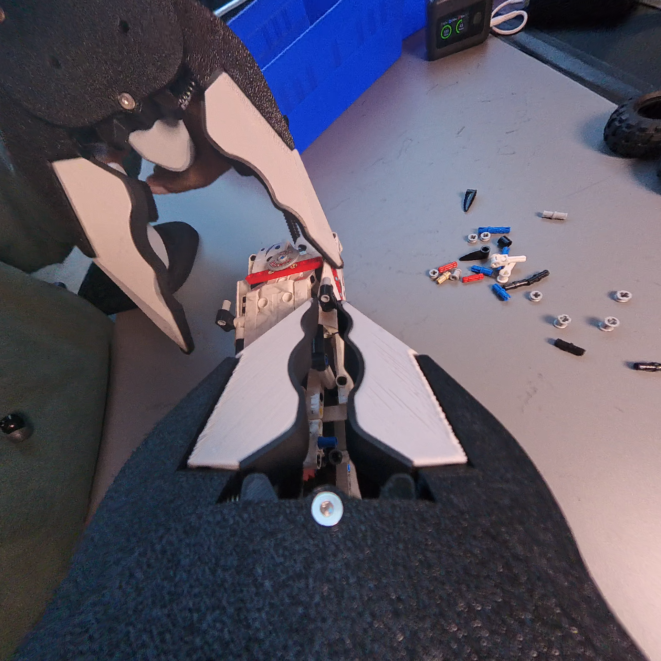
hey which is further back, the surface at (399,70) or the knobbly black rubber tyre @ (636,125) Answer: surface at (399,70)
Q: distance between the lit screen @ (458,25) and the knobbly black rubber tyre @ (636,125) (cm)? Leave out the unit. Answer: 27.5
Need the farther of the surface at (551,436) and the surface at (147,336) from the camera. Answer: surface at (147,336)
For this image, is the lit screen @ (458,25) less than 27cm away from the camera? Answer: no
Hey, which is nearer the camera, the surface at (162,62) or the surface at (440,273)? Answer: surface at (162,62)
